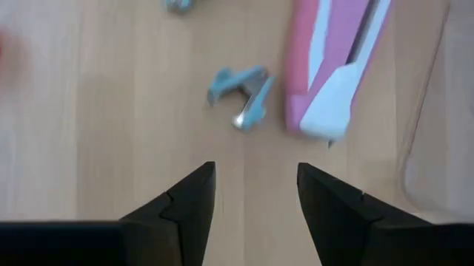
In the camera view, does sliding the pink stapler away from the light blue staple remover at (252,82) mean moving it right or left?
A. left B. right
B
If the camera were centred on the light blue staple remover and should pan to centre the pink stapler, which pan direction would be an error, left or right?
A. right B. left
B
